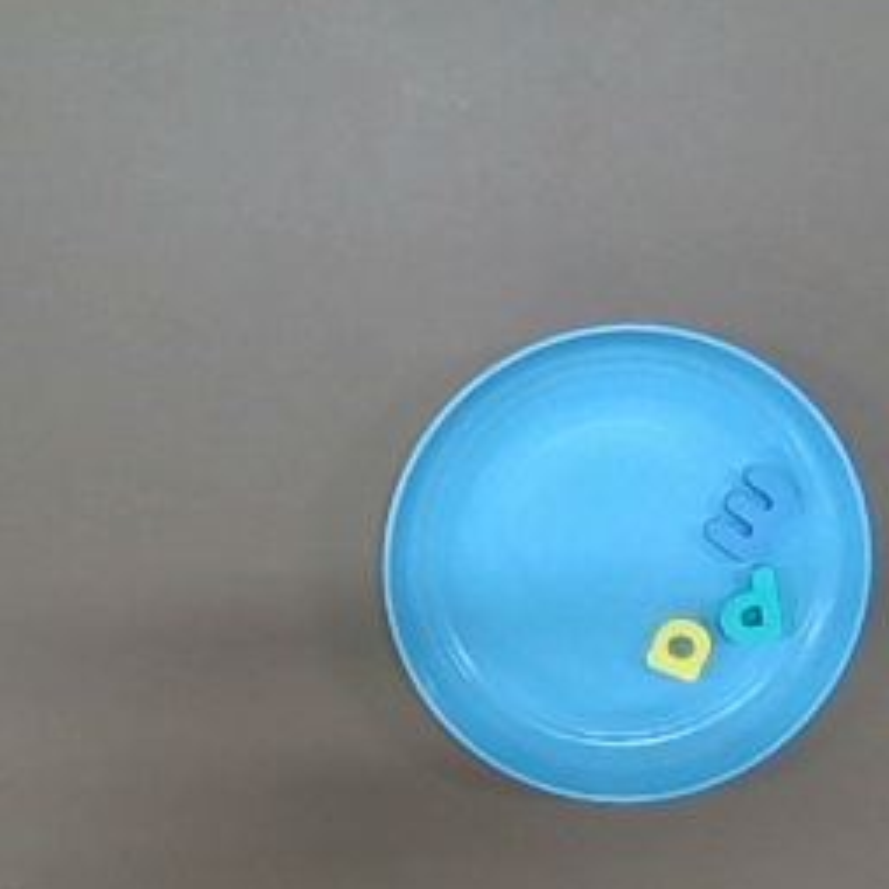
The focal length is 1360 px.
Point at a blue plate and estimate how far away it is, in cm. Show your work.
Location: (621, 481)
Edges: (383, 563), (869, 563)
Size in pixels = 869 - 383 = 486 px
Actual size ≈ 19.7 cm
Depth = focal length × actual size / size in pixels = 1360 × 19.7 / 486 = 55.1 cm
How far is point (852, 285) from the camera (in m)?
0.553
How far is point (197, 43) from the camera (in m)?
0.538
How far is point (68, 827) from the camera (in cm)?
59.2
